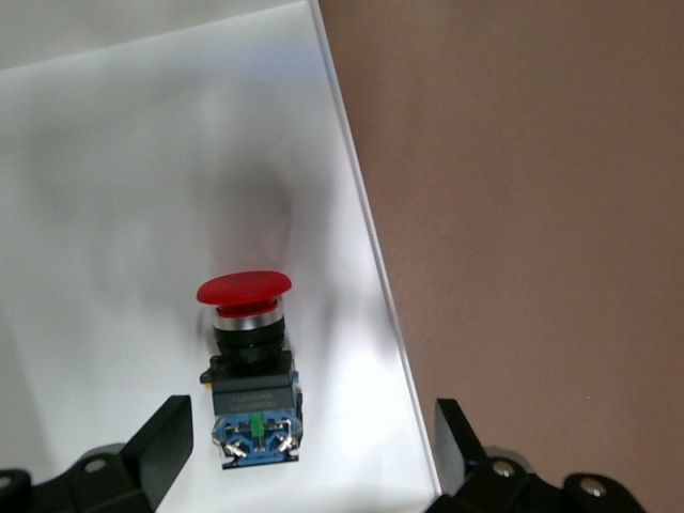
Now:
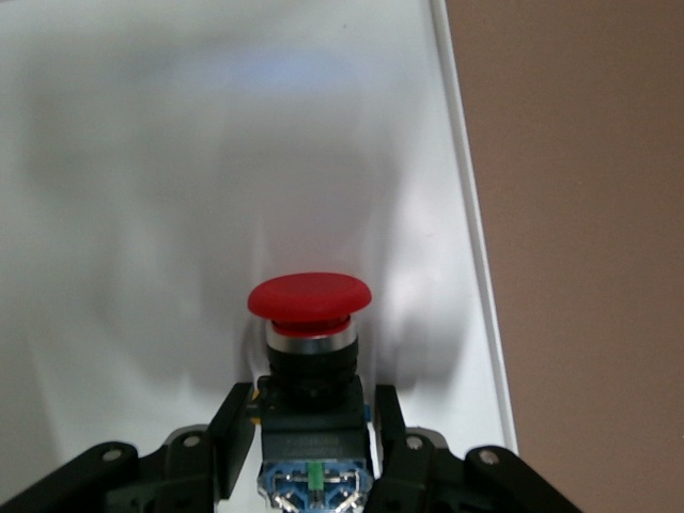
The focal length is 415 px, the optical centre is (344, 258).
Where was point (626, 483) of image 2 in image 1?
[510, 421]
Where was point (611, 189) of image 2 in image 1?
[475, 194]
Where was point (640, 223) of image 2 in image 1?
[498, 219]
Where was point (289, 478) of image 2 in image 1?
[236, 429]
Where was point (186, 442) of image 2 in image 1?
on the gripper
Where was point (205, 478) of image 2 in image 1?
on the gripper
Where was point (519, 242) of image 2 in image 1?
[409, 238]
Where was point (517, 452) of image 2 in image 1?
[422, 403]
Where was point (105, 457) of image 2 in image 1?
on the gripper
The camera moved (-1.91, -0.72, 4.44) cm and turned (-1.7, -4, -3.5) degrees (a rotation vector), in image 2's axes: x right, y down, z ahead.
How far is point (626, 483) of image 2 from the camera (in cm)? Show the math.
In image 1: (510, 421)
Lens distortion: small
Corrected for the turn = (510, 421) rotated by (1.7, 4, 3.5) degrees = (532, 422)
Shift in x = 532 - 626 = -94 px
Pixels from centre = 532 - 344 = 188 px
Depth = (focal length × move right - pixels from centre × move ahead) / shift = (415 × (-1.91) - 188 × 4.44) / (-94) = (-792.65 - 834.72) / (-94) = -1627.37 / (-94) = 17.3 cm
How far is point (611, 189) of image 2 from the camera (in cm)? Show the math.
In image 1: (475, 194)
Lens distortion: small
Corrected for the turn = (475, 194) rotated by (1.7, 4, 3.5) degrees = (513, 189)
Shift in x = 513 - 611 = -98 px
Pixels from centre = 513 - 344 = 169 px
Depth = (focal length × move right - pixels from centre × move ahead) / shift = (415 × (-1.91) - 169 × 4.44) / (-98) = (-792.65 - 750.36) / (-98) = -1543.01 / (-98) = 15.7 cm
